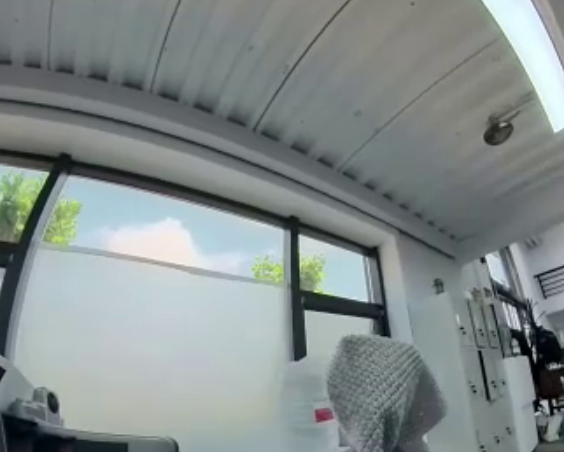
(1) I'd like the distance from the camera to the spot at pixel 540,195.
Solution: Approx. 204 centimeters
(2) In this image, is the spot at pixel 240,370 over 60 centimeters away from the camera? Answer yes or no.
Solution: Yes
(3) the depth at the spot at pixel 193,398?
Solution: Approx. 133 centimeters
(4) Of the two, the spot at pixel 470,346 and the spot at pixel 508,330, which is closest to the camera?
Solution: The spot at pixel 470,346
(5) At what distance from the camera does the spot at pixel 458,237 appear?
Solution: Approx. 284 centimeters
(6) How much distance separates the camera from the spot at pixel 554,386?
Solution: Approx. 143 centimeters
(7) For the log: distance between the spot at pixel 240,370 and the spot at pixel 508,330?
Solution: Approx. 261 centimeters
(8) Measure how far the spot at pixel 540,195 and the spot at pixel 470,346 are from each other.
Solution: Approx. 198 centimeters
